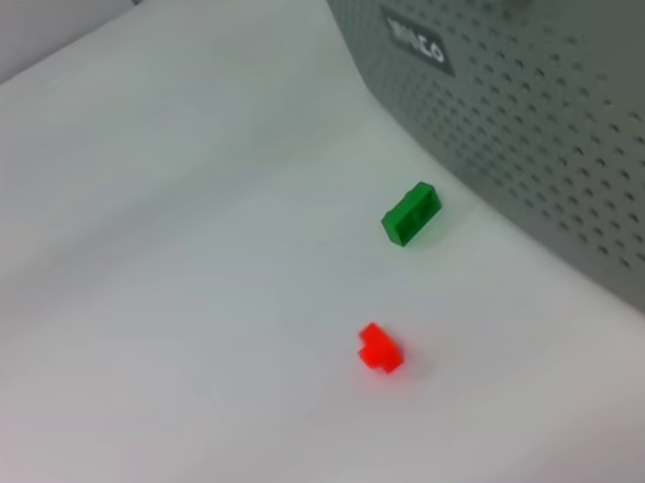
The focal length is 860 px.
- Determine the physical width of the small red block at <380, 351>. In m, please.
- 0.021 m
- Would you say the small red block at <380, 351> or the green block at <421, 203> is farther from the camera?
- The green block
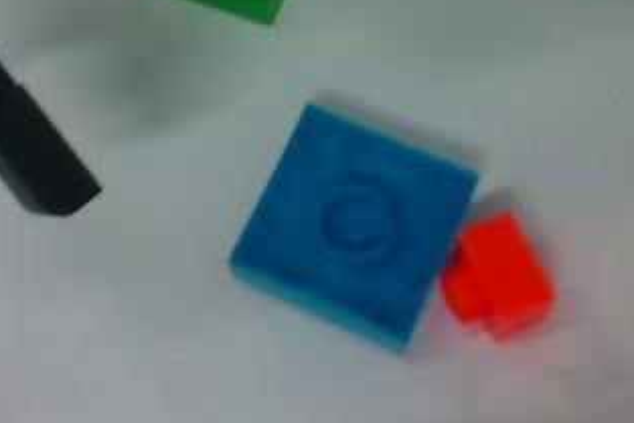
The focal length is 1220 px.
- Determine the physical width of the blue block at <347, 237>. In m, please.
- 0.031 m
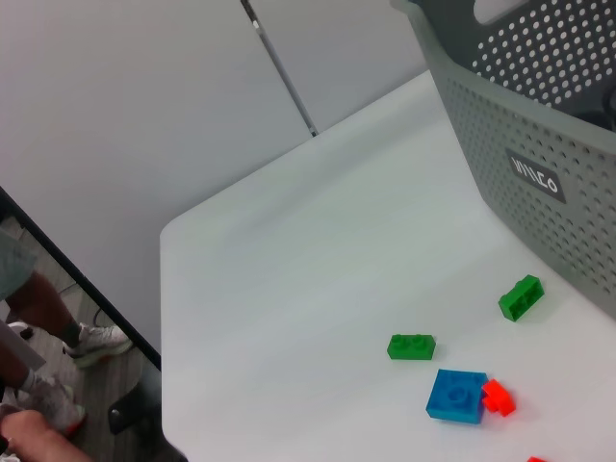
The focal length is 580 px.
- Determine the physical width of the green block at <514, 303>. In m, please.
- 0.018 m
